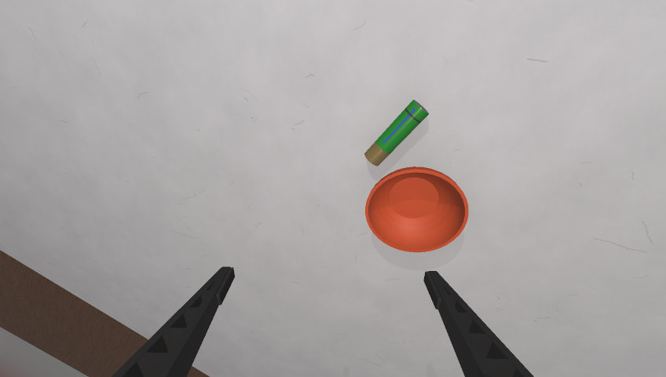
Along the approach direction, how far is the battery at pixel [396, 133] past the fingertips?
Answer: approximately 143 mm
In the camera on the hand, the battery at pixel [396, 133] is how much up or down from the gripper center line?
Answer: up 30 mm
how about the spot at pixel [587, 42], up or down from the gripper's centerline in the gripper cam?
Answer: up
Is the bowl at pixel [416, 210] still farther away than 400 mm along the line the tool tip is pointing? True or false?
Answer: false
Wrist camera view: which way, up or down, to aim the gripper at the spot at pixel [642, 351]?
Answer: down
how far ahead of the gripper tips is the spot at pixel [642, 351] along its axis
Answer: approximately 116 mm
Is the bowl at pixel [416, 210] left or right of the robot hand?
Answer: right
The spot at pixel [353, 345]: how far above or below the gripper axis, as the wrist camera sees it?
Answer: down 325 mm
